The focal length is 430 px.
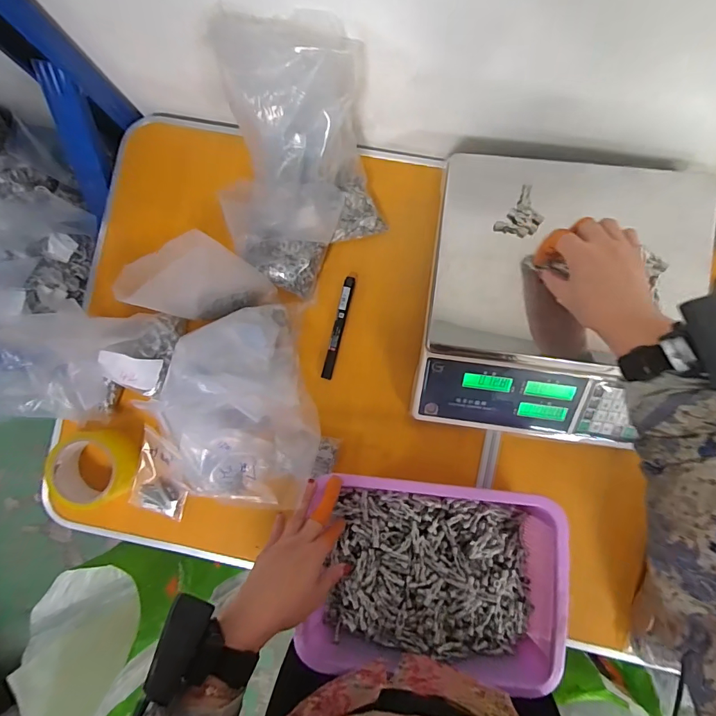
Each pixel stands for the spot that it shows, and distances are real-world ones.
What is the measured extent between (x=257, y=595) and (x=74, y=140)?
61.4 centimetres

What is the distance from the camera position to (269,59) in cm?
41.4

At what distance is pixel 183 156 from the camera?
0.594 meters

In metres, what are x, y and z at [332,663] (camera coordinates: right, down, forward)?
(-0.030, 0.352, 0.491)

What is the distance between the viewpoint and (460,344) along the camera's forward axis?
0.484 metres

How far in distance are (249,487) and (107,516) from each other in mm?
201

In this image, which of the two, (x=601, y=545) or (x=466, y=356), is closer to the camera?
(x=466, y=356)

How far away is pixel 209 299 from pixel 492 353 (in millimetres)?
358

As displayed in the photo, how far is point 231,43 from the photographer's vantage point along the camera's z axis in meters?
0.417

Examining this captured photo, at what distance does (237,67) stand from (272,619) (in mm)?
530

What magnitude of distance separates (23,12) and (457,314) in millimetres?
568

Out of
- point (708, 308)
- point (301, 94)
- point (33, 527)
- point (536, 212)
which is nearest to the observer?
point (708, 308)

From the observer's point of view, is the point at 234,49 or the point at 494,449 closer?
the point at 234,49

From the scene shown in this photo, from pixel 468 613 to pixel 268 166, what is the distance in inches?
22.46

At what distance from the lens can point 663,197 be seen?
1.511 feet

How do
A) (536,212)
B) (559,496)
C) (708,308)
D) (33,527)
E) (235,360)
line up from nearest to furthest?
1. (708,308)
2. (536,212)
3. (235,360)
4. (559,496)
5. (33,527)

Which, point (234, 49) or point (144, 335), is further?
point (144, 335)

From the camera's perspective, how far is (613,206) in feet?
1.548

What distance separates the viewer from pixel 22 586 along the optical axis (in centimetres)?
126.1

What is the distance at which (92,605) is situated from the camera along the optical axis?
0.788 m

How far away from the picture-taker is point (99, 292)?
0.593m

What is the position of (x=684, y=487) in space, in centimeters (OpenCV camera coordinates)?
(24.0, 9.5, 31.3)

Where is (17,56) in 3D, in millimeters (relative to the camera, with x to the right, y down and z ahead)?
(-401, -356, 503)
